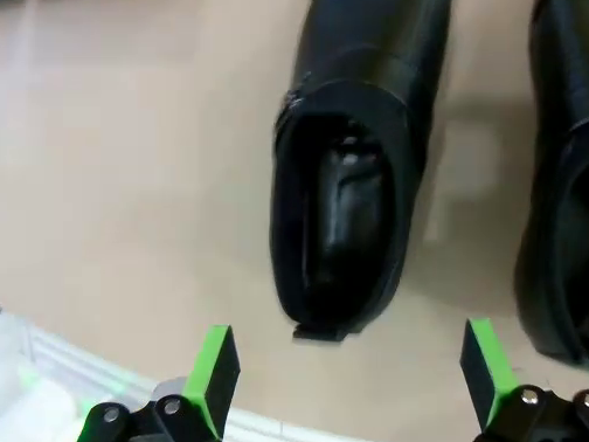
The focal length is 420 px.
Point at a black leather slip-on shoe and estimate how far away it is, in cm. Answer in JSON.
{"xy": [334, 167], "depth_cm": 24.0}
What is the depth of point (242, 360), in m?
0.317
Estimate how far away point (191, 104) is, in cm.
29.4
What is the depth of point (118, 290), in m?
0.334
